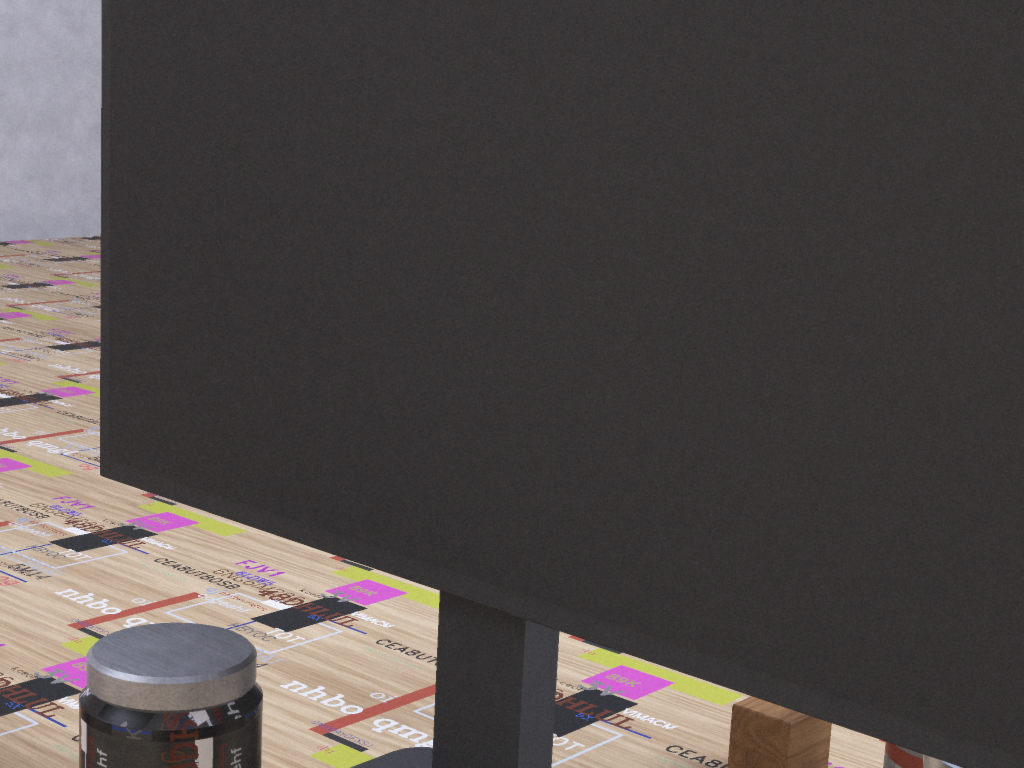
Prompt: Taking 39 inches as the threshold, is the jar near (171, 699) beyond it from the camera?
Response: No.

Prompt: Camera-to-pixel (808, 709) range? Measure in inches.
Response: 26.3 inches.

Prompt: depth of pixel (745, 7)
Measure in inches.
Response: 25.6 inches.

